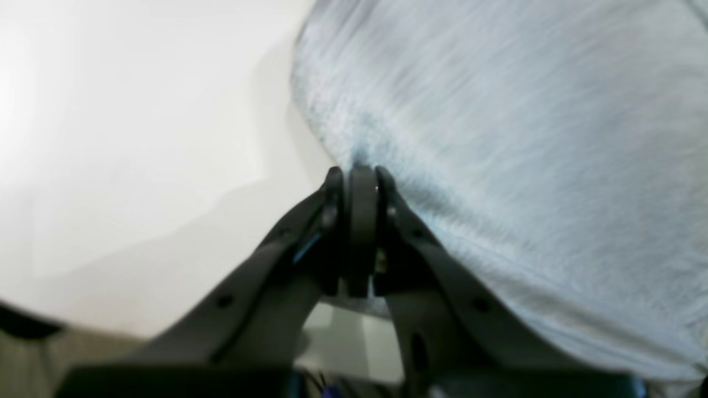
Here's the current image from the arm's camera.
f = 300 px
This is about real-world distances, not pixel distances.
| Euclidean distance the spot at pixel [492, 351] to the spot at pixel [242, 310] | 4.8 cm. |
| estimated depth of the spot at pixel [242, 310] | 6.1 cm. |
| distance from camera to the spot at pixel [492, 351] | 5.2 cm. |
| the spot at pixel [507, 323] z-depth | 5.9 cm. |
